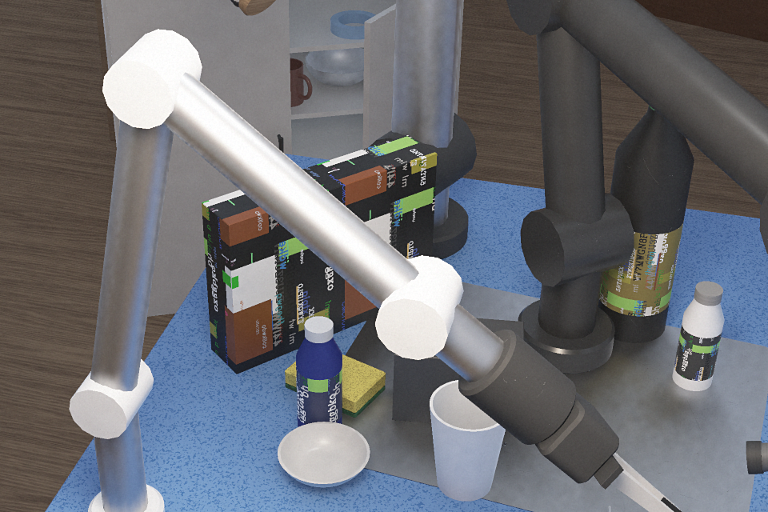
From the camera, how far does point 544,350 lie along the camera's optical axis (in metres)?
1.473

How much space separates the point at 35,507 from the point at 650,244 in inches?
60.57

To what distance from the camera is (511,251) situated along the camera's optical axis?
67.14 inches

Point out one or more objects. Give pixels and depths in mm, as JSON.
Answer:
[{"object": "cup", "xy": [463, 448], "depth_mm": 1255}]

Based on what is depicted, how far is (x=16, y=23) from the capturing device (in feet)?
14.862

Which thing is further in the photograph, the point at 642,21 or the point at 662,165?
the point at 662,165

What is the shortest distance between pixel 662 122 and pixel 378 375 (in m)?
0.423

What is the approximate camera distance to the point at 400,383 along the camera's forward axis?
4.527 ft

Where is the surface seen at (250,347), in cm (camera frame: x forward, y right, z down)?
(146.4, -15.4, 10.5)

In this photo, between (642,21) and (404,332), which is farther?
(642,21)

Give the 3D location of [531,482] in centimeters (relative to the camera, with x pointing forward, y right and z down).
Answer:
(133.0, 15.4, 23.7)

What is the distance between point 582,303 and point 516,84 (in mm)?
2812

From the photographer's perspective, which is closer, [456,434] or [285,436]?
[456,434]

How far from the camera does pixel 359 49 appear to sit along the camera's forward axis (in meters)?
3.058

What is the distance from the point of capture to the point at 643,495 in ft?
3.365

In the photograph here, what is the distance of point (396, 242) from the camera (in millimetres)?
1532

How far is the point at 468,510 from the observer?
4.252 ft

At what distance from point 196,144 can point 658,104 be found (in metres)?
0.463
